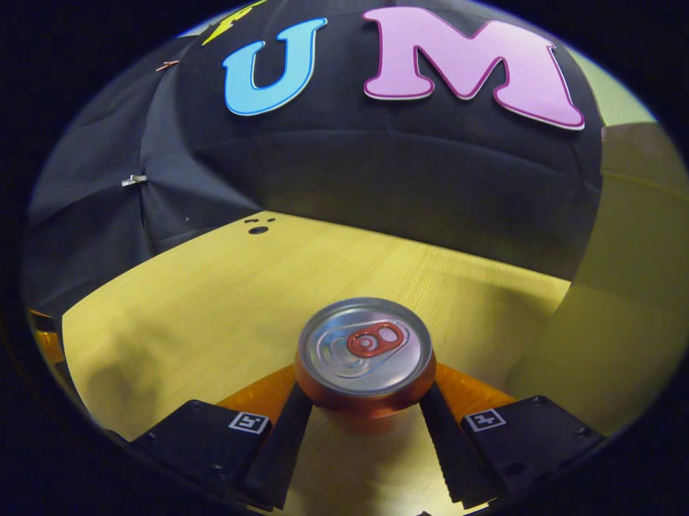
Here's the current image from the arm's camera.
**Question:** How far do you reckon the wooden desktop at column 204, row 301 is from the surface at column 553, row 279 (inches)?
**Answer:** approx 27.9 in

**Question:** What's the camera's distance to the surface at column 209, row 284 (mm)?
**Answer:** Roughly 373 mm from the viewpoint.

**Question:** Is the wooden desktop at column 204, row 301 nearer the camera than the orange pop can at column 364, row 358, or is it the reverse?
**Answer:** It's the orange pop can.

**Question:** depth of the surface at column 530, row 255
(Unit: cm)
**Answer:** That's 36.4 cm.

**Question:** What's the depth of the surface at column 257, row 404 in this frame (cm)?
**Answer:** 7.7 cm, roughly.

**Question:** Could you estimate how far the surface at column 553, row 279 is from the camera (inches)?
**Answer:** Approximately 14.1 in.

